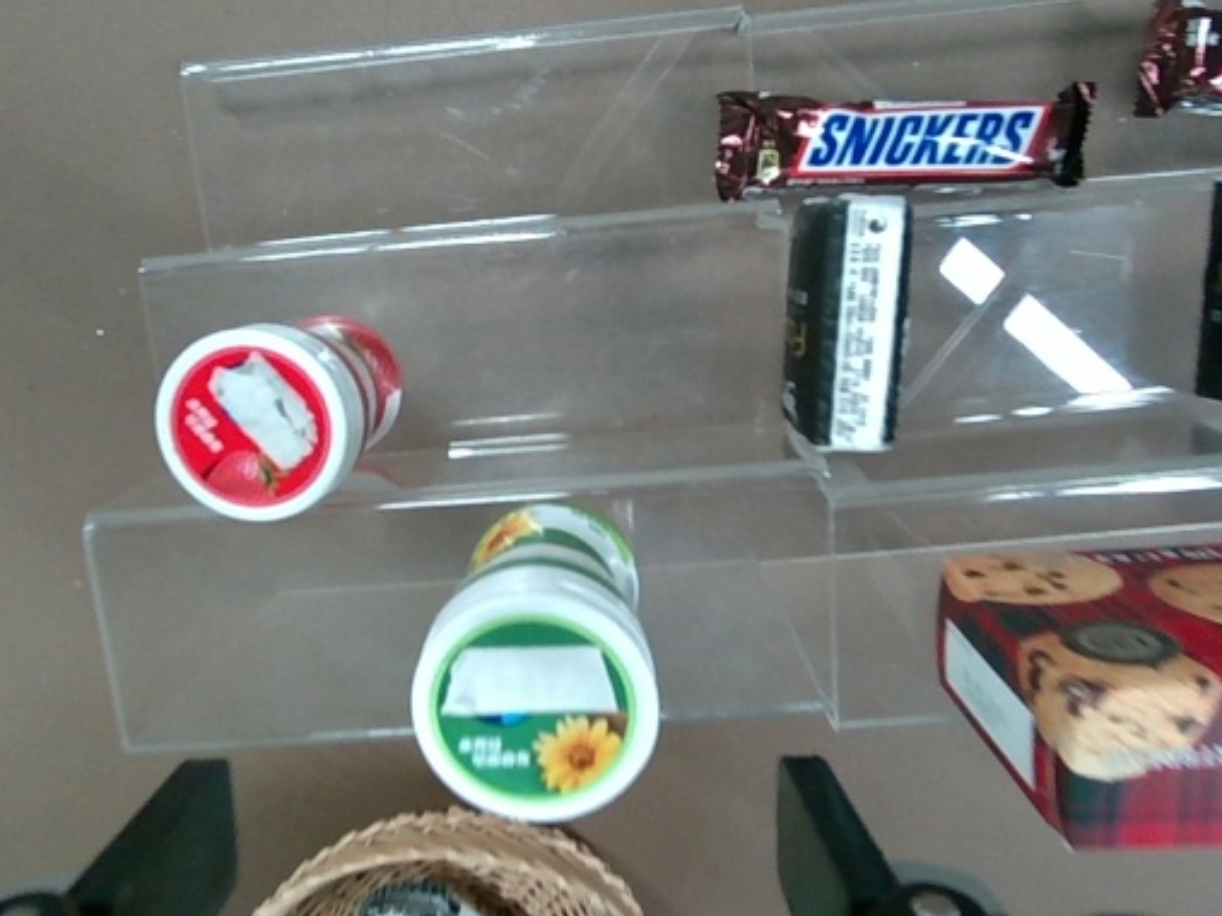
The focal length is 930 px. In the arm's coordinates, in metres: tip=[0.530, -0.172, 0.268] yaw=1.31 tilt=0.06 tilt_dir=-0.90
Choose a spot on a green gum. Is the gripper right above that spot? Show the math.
Green gum: at (536, 700)
Where the gripper would land: (531, 653)
Error right in the picture ≈ 0.001 m
Error up in the picture ≈ -0.010 m
Picture right, in the arm's axes = (cos(yaw), sin(yaw)) = (cos(1.31), sin(1.31)) = (0.258, 0.966)
Picture up, in the arm's axes = (-sin(yaw), cos(yaw)) = (-0.966, 0.258)
Move = error right · picture right + error up · picture up = 0.001 · (0.258, 0.966) + (-0.010) · (-0.966, 0.258) = (0.010, -0.002) m
Target = tip + move = (0.530, -0.172) + (0.010, -0.002) = (0.540, -0.174) m
Distance to move = √(0.010² + (-0.002)²) = 0.010 m
Lined up (within 0.02 m)? 0.010 < 0.02, so yes
